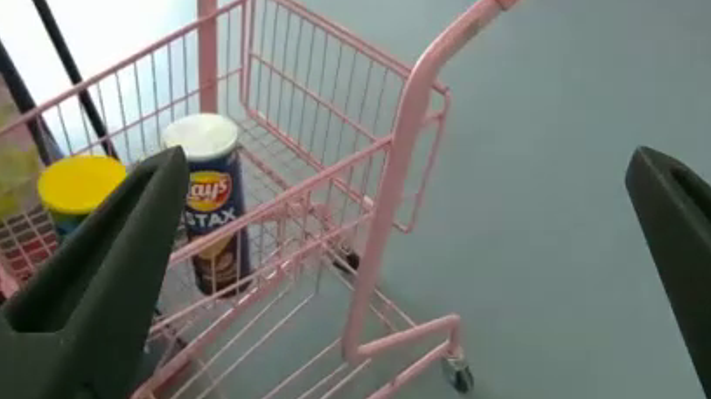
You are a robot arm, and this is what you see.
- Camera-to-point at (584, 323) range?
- about 1.23 m
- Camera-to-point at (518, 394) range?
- about 1.14 m
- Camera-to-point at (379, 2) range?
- about 2.21 m
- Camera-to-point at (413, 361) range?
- about 1.16 m
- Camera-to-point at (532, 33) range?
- about 1.96 m
